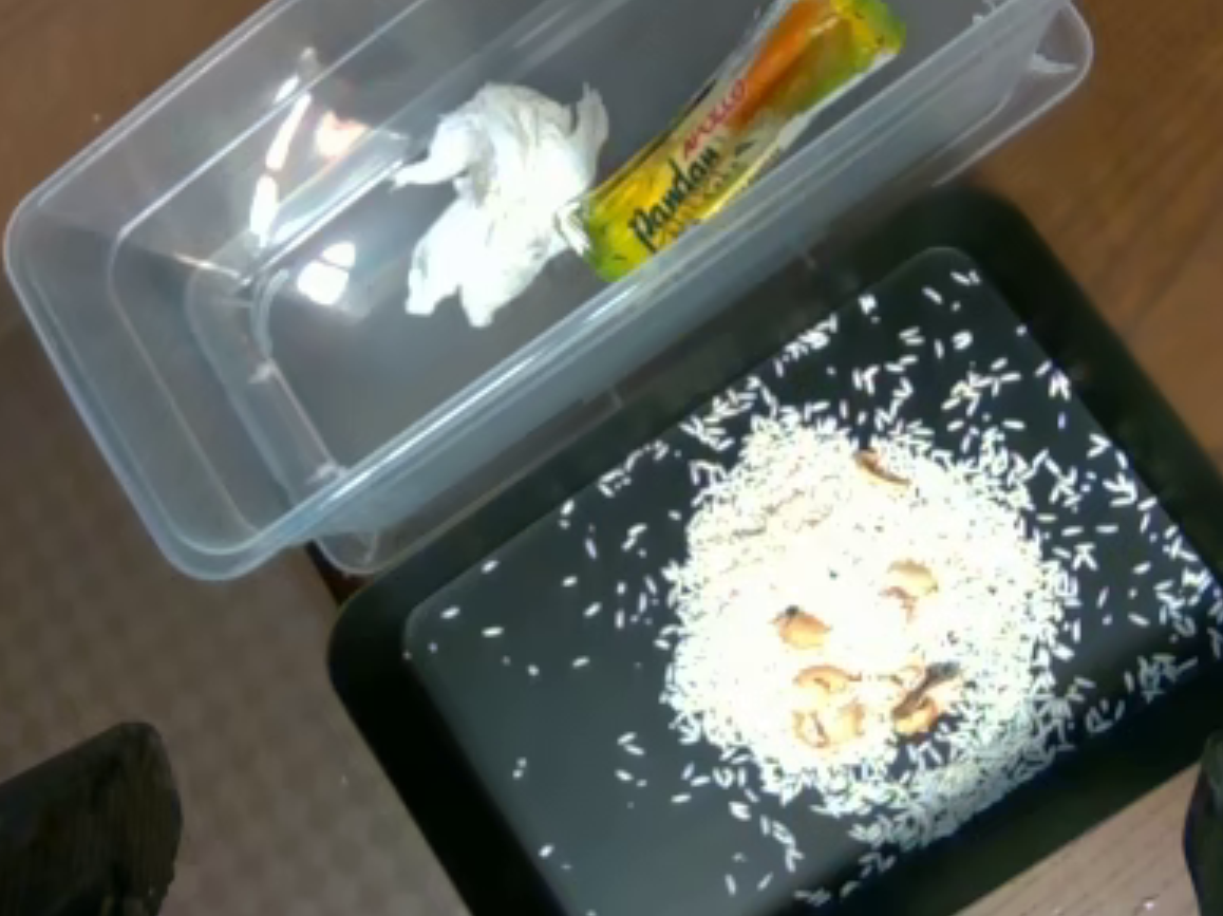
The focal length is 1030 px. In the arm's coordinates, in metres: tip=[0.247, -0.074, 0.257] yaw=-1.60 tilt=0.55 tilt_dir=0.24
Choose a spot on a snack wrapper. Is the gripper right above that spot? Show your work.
Snack wrapper: at (727, 115)
Going straight down, the gripper lands at: (795, 619)
Offset right in the image ≈ -0.020 m
Offset up in the image ≈ 0.168 m
Image right, in the arm's axes = (cos(yaw), sin(yaw)) = (cos(-1.60), sin(-1.60)) = (-0.029, -1.000)
Image up, in the arm's axes = (-sin(yaw), cos(yaw)) = (1.000, -0.029)
Move = offset right · image right + offset up · image up = -0.020 · (-0.029, -1.000) + 0.168 · (1.000, -0.029) = (0.169, 0.015) m
Goal = tip + move = (0.247, -0.074) + (0.169, 0.015) = (0.416, -0.059) m
Distance to move = √(0.169² + 0.015²) = 0.170 m
Lined up (within 0.02 m)? 0.170 ≥ 0.02, so no
